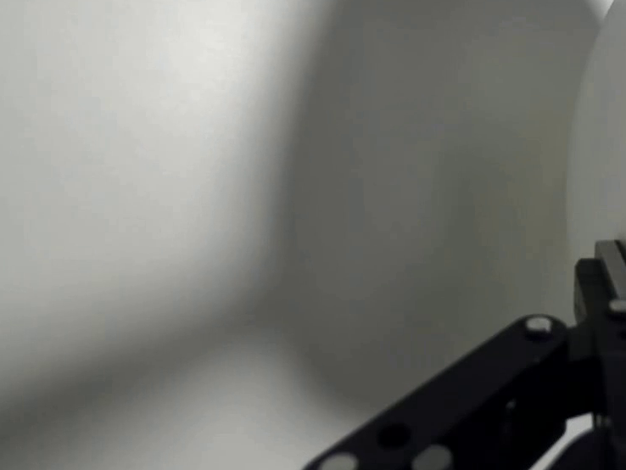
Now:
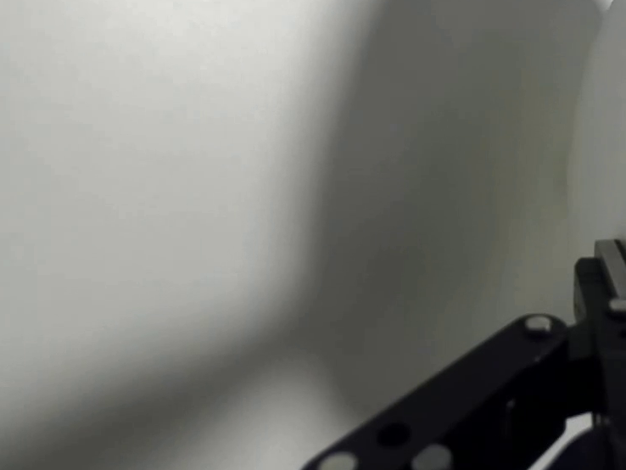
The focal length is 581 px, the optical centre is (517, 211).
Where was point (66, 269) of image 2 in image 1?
[211, 385]
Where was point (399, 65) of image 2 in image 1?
[454, 219]
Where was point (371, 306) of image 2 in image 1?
hidden
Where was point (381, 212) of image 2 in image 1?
[428, 336]
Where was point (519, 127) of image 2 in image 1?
[543, 260]
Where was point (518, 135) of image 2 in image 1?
[542, 266]
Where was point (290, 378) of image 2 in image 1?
out of view
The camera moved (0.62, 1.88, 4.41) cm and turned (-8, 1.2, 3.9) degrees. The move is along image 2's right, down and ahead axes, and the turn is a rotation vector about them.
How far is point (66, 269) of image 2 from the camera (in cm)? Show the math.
Same point in image 1: (211, 385)
Lens distortion: small
With the camera's turn undone = (211, 385) rotated by (8, -1.2, -3.9) degrees = (216, 321)
Disparity in x = 216 - 66 = 150 px
Pixels from centre = 216 - 517 = -301 px
Depth = (focal length * move right - pixels from centre * move ahead) / disparity = (581 * 0.62 - (-301) * 4.41) / 150 = (360.22 - (-1327.41)) / 150 = 1687.63 / 150 = 11.3 cm
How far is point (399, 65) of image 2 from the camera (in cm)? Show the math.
Same point in image 1: (454, 219)
Lens distortion: small
With the camera's turn undone = (454, 219) rotated by (8, -1.2, -3.9) degrees = (439, 142)
Disparity in y = 142 - 65 = 77 px
Pixels from centre = 142 - 211 = -69 px
Depth = (focal length * move down - pixels from centre * move ahead) / disparity = (581 * 1.88 - (-69) * 4.41) / 77 = (1092.28 - (-304.29)) / 77 = 1396.57 / 77 = 18.1 cm
